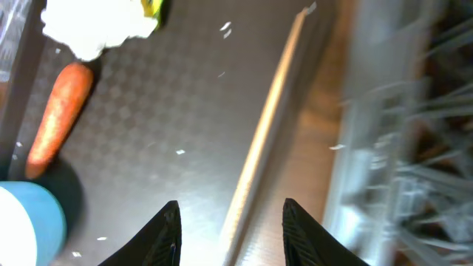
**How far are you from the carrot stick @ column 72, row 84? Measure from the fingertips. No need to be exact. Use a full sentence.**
Distance from the claw tips to the carrot stick @ column 72, row 84 is estimated at 23 cm.

